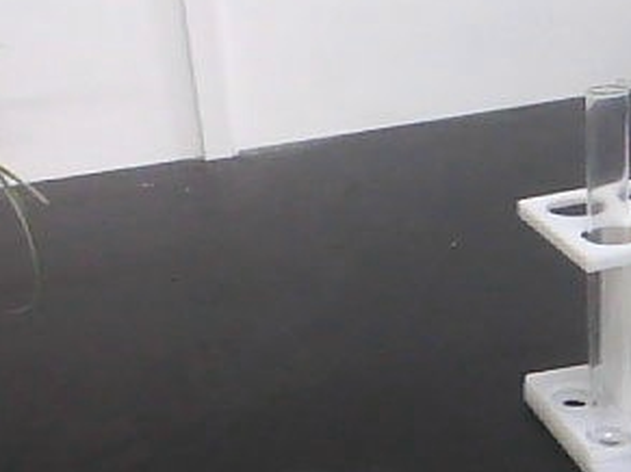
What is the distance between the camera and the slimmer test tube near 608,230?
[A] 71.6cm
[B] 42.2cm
B
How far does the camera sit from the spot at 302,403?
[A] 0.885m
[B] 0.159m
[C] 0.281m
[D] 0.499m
D
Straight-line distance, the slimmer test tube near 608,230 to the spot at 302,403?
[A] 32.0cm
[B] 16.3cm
B
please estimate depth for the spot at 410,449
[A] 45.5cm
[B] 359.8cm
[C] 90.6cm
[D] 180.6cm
A
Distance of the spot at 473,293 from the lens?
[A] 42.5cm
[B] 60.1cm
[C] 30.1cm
B
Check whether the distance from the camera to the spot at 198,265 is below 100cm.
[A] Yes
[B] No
A
